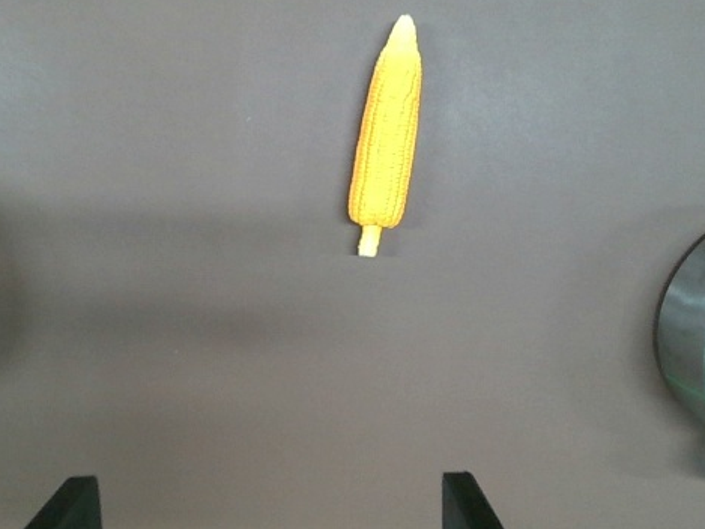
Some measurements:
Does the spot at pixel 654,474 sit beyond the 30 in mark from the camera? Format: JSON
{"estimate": false}
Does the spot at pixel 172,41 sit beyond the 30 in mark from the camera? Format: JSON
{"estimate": false}
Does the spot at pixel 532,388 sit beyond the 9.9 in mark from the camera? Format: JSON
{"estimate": true}
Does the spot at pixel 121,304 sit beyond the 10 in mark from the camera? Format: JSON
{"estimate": true}
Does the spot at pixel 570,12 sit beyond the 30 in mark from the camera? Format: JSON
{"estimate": false}
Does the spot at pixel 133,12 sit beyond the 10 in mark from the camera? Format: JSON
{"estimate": true}
